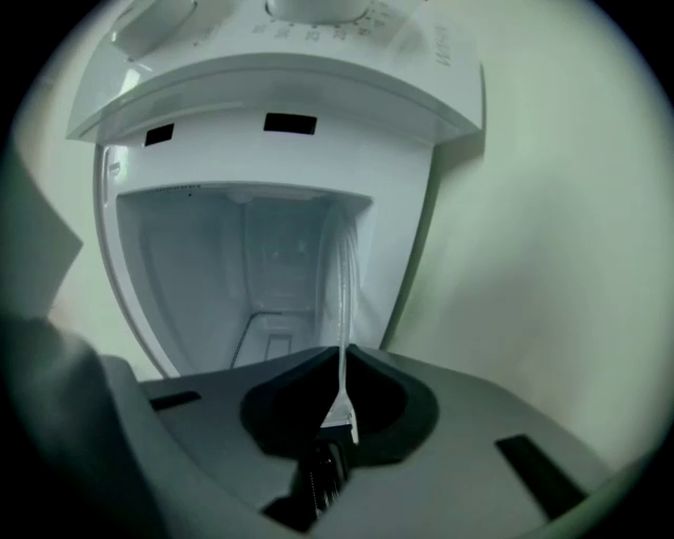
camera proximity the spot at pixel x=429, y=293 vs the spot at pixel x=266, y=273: the spot at pixel x=429, y=293
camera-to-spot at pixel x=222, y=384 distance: 47 mm
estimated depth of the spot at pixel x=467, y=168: 68 mm
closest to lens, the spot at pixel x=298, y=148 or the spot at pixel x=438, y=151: the spot at pixel x=298, y=148
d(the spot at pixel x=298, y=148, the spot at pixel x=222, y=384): 109 mm
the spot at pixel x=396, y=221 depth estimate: 86 mm
